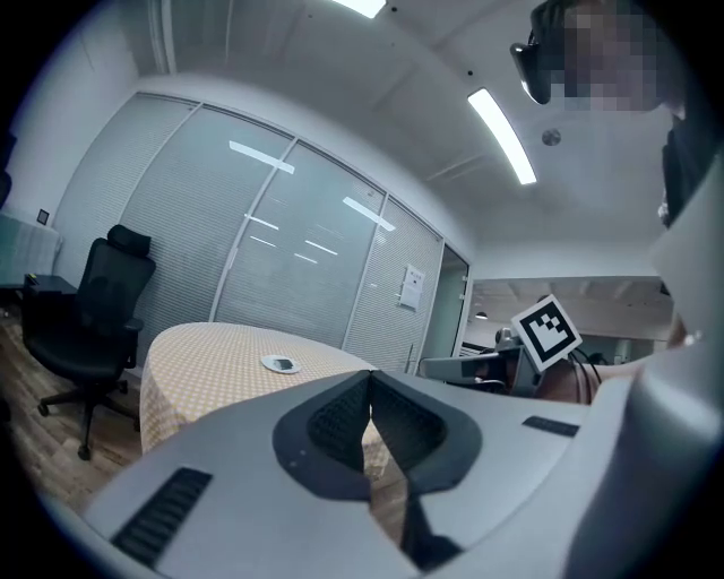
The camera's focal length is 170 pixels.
What depth does the camera see the plate at (281, 365) at? (in m) Reply in plain English.
=> Looking through the camera, the plate at (281, 365) is about 0.55 metres away.
What depth does the camera see pixel (227, 327) at? (in m) Reply in plain English.
=> Looking through the camera, pixel (227, 327) is about 0.75 metres away.
What depth does the camera see pixel (519, 335) at? (in m) Reply in plain English.
=> Looking through the camera, pixel (519, 335) is about 0.14 metres away.
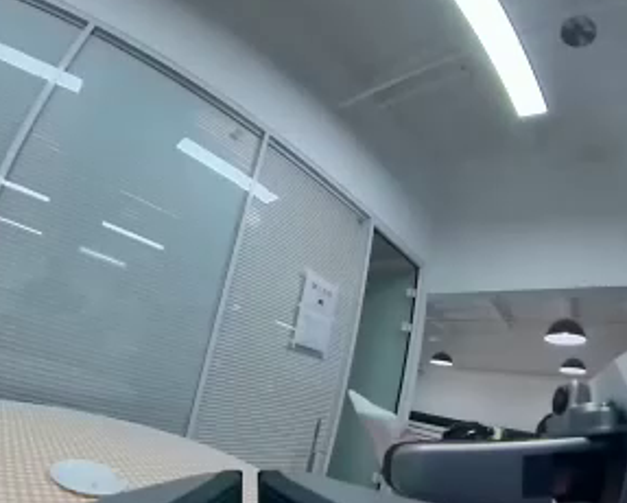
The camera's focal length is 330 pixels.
What depth does the camera see pixel (132, 86) at? (in m) Reply in plain English.
=> Looking through the camera, pixel (132, 86) is about 1.34 metres away.
What depth does the camera see the plate at (88, 477) at? (in m) Reply in plain English.
=> Looking through the camera, the plate at (88, 477) is about 0.42 metres away.
What depth does the camera see pixel (309, 57) at? (in m) Reply in plain English.
=> Looking through the camera, pixel (309, 57) is about 2.38 metres away.
